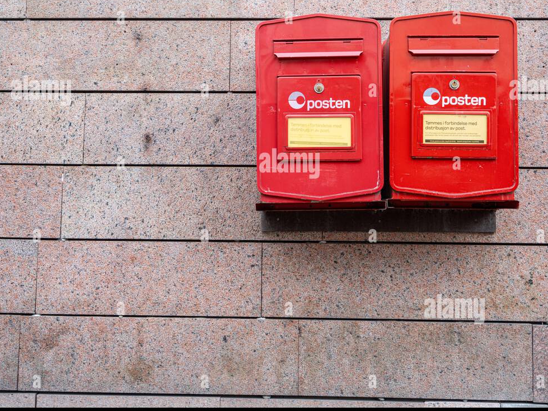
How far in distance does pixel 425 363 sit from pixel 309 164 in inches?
70.3

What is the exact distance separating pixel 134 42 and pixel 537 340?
12.8 feet

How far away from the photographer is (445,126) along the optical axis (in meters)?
3.12

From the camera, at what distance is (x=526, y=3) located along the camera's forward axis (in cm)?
374

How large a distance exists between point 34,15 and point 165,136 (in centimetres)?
149

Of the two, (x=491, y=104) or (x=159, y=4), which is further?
(x=159, y=4)

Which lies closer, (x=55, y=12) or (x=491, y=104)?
(x=491, y=104)

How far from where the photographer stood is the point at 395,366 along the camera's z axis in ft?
12.2

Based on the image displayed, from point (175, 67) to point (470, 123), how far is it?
7.49 ft

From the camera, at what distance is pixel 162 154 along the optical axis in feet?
12.9

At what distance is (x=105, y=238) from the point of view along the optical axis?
394cm

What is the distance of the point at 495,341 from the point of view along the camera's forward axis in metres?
3.68

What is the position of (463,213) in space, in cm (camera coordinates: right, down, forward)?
(146, 6, 374)

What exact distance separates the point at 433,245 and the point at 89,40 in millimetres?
3191

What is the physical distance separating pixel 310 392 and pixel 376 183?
5.58 ft

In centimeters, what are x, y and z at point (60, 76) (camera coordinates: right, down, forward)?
(-173, -104, 401)

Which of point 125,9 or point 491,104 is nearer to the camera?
point 491,104

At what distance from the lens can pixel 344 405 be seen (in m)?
3.70

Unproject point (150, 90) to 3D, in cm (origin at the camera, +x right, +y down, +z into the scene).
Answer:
(-98, -92, 394)

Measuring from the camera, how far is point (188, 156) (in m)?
3.91

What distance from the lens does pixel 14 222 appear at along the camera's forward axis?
3994 millimetres
